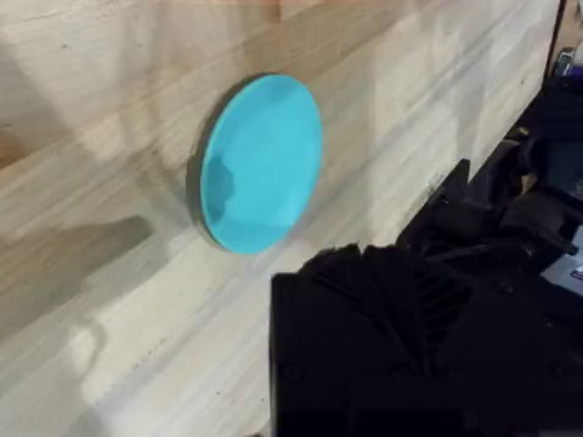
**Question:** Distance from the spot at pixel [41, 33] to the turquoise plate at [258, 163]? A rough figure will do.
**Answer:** 14 centimetres

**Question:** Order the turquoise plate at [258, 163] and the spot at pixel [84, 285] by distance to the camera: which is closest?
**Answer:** the spot at pixel [84, 285]

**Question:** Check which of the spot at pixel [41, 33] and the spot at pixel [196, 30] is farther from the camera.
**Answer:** the spot at pixel [196, 30]

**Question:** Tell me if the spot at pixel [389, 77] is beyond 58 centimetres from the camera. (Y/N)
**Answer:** N

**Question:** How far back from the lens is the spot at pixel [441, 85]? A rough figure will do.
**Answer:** 49 centimetres

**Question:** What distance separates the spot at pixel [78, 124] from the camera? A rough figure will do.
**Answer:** 18 centimetres

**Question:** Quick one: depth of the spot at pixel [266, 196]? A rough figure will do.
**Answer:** 29 centimetres

